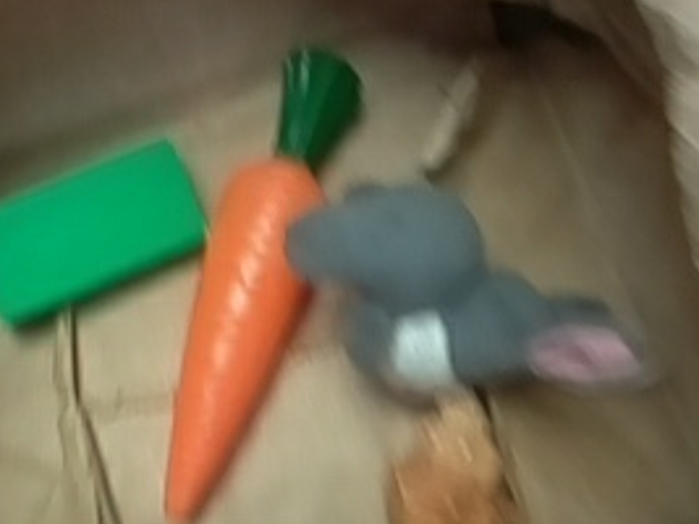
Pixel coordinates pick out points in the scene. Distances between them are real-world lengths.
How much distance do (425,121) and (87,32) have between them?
95mm

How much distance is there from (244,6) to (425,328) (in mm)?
104

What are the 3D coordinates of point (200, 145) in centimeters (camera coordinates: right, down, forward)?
(-4.1, -3.3, 24.8)

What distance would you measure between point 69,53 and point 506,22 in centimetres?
11.8

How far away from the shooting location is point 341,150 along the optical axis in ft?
0.815

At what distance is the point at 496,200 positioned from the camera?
0.818 ft

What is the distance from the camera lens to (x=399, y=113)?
0.253 metres

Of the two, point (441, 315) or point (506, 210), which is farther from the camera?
point (506, 210)

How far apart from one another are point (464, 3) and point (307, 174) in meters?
0.068

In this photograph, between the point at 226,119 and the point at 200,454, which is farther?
the point at 226,119

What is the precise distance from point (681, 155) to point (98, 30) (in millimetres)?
150

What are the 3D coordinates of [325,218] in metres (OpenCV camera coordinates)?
(-0.005, -0.010, 0.192)

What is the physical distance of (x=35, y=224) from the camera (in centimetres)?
21.9

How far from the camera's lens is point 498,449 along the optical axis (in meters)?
0.217

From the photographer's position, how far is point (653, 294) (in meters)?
0.245

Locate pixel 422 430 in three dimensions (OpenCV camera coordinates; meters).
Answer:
(0.019, 0.041, 0.215)

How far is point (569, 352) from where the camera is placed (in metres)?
0.192

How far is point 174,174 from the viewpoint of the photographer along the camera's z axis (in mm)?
231

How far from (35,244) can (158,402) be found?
52 mm

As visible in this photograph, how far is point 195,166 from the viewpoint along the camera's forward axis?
0.246 m
